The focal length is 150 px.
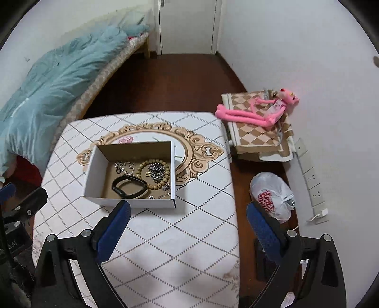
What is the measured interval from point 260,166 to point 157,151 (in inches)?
29.85

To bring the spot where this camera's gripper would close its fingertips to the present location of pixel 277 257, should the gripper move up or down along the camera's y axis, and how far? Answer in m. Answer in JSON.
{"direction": "down", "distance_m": 0.020}

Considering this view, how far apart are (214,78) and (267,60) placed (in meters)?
0.780

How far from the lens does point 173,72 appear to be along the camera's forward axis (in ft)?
4.907

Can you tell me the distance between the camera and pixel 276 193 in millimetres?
598

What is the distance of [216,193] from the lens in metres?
0.311

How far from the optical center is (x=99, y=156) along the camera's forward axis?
0.291m

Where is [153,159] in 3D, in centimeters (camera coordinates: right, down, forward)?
(-8.3, -0.5, 33.9)

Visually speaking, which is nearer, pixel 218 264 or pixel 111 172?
pixel 218 264

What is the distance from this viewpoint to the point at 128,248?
0.242 m

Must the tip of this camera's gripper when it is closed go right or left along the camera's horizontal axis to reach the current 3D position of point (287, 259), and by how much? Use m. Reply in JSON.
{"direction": "right", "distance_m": 0.049}

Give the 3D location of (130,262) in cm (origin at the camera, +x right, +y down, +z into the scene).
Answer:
(-11.7, 20.5, 22.6)

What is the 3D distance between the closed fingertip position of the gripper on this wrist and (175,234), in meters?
0.175

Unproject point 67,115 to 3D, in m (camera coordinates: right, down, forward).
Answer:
(-0.522, -0.199, 0.445)

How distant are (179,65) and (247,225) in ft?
6.168

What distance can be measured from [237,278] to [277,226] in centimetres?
24.6

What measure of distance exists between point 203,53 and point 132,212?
2498 millimetres

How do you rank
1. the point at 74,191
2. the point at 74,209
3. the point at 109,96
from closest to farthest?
the point at 74,209
the point at 74,191
the point at 109,96

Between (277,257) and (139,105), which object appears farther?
(139,105)

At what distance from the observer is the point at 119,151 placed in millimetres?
305

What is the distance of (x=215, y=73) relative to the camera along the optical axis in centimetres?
151.7

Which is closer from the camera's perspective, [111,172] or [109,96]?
[111,172]

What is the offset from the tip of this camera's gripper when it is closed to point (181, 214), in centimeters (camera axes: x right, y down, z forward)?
(-1.5, 7.3, 15.6)

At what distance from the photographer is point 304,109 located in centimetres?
53.5

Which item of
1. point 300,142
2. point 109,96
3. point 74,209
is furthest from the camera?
point 109,96

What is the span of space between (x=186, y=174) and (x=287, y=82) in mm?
819

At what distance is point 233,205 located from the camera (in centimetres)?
29.9
